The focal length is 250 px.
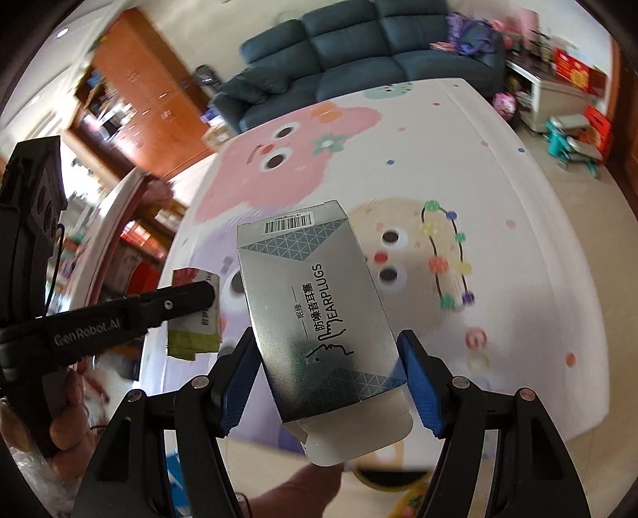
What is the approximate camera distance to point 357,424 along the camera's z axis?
94 millimetres

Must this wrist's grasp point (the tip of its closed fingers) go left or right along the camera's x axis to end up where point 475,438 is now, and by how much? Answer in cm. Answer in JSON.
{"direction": "right", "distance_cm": 4.0}

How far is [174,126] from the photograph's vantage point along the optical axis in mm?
1988

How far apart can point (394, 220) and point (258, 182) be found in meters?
0.239

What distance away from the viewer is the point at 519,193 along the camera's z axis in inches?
7.91

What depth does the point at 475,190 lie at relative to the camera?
0.224 m

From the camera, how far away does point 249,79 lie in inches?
51.73

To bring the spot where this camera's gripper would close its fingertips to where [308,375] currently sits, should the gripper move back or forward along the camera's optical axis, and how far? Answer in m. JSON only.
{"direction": "back", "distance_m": 0.035}

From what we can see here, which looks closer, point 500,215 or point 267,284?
point 267,284

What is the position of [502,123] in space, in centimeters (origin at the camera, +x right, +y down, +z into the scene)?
(26.4, -22.5, 25.3)

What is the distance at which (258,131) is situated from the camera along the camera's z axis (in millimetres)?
482

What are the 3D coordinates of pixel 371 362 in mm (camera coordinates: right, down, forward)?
(17, 38, 97)

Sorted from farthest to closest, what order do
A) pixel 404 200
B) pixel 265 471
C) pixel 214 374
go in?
pixel 404 200 > pixel 265 471 > pixel 214 374

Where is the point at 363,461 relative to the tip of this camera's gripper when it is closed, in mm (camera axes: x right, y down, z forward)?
(25, 116, 20)

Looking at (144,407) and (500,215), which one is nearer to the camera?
(144,407)

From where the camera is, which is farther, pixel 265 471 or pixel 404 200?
pixel 404 200

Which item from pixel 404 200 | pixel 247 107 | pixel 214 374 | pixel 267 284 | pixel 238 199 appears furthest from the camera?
pixel 247 107

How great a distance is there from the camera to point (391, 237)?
235 mm

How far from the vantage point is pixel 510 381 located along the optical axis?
0.451ft

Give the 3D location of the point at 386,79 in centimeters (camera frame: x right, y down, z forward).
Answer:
(36.0, -120.7, 116.2)

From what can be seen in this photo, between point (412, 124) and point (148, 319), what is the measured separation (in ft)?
1.295

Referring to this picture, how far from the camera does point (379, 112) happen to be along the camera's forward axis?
0.353 m

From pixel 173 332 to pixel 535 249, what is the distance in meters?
0.312

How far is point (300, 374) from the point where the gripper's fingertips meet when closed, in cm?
3.8

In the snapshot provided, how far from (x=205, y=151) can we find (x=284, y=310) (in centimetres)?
300.8

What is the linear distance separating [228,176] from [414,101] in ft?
1.240

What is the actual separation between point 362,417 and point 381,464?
104 mm
